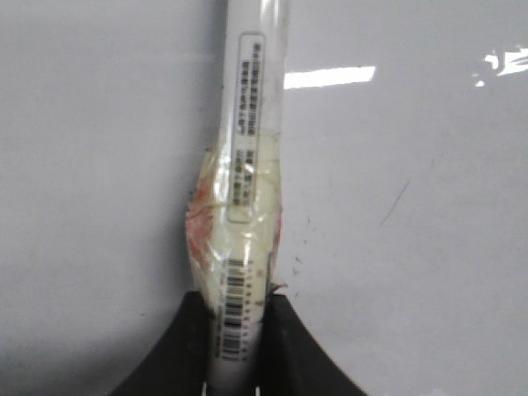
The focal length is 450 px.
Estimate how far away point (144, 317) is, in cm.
14.6
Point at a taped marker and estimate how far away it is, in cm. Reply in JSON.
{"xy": [239, 244], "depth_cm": 9.8}
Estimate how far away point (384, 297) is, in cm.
15.5
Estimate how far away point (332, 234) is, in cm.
14.7
